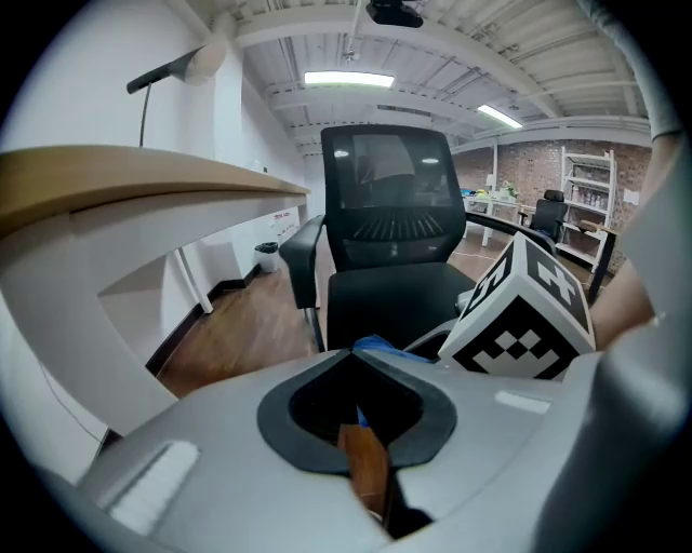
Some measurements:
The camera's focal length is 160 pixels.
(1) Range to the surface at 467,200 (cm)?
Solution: About 227.8 cm.
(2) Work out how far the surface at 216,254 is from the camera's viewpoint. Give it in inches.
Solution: Around 47.8 in.
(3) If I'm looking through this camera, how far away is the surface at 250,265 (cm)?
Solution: Somewhere near 152.8 cm.
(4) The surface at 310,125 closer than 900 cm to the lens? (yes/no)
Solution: yes
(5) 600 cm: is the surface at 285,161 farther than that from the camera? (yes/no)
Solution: no
